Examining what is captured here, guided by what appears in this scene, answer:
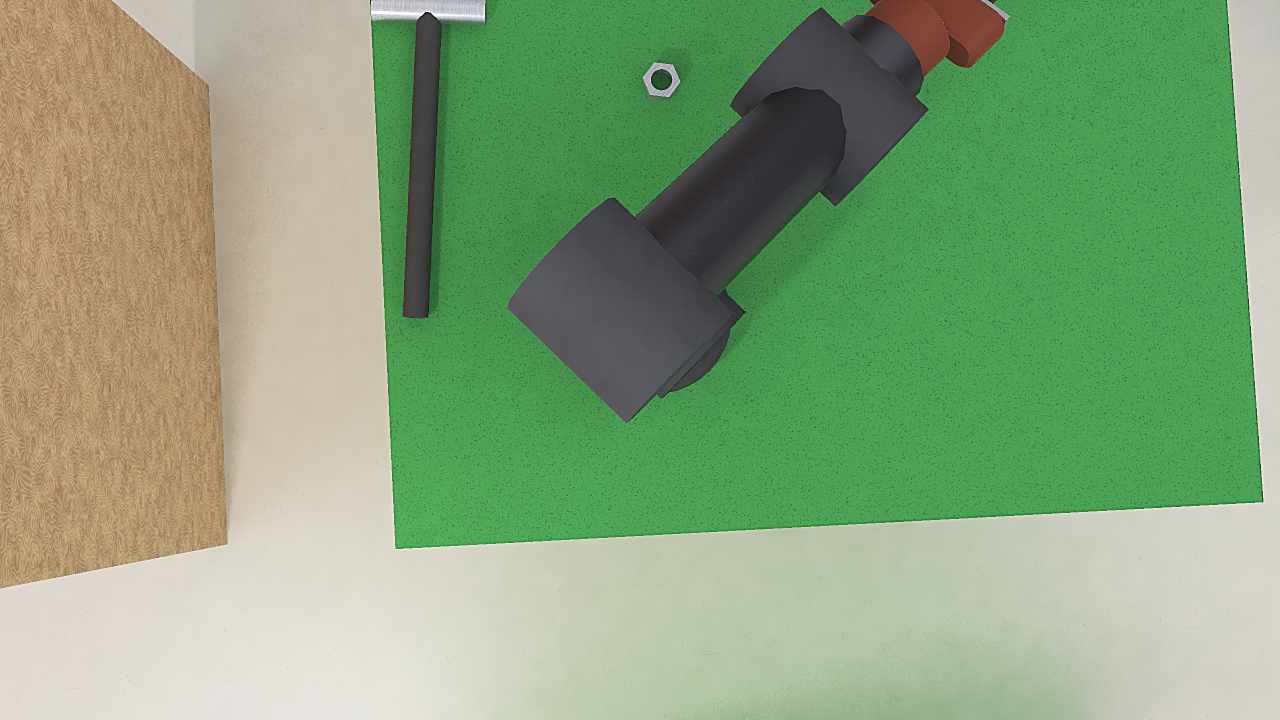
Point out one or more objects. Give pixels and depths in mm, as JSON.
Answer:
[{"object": "nut", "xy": [661, 69], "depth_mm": 1783}]

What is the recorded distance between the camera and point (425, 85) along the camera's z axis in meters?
1.77

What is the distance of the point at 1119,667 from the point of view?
2.50m

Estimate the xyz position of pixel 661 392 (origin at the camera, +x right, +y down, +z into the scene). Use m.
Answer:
(0.019, 0.029, 1.655)

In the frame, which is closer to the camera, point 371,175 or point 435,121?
point 435,121

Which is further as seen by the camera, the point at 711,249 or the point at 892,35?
the point at 892,35

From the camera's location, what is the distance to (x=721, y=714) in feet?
8.21

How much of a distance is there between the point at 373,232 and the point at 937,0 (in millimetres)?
1188

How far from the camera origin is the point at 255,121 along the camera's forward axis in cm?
254.8

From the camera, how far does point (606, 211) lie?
50.53 inches

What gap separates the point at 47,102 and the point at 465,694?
3.415ft

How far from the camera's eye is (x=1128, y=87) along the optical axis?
1.80 m

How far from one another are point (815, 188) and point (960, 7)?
0.23 metres

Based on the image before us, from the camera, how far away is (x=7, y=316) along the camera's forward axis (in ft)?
5.51

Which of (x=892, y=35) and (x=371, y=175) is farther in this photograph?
(x=371, y=175)

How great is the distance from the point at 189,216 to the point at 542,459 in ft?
2.76

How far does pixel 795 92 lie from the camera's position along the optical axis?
1.44 m

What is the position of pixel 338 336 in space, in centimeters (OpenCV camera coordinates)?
(-41.5, -3.2, 253.1)
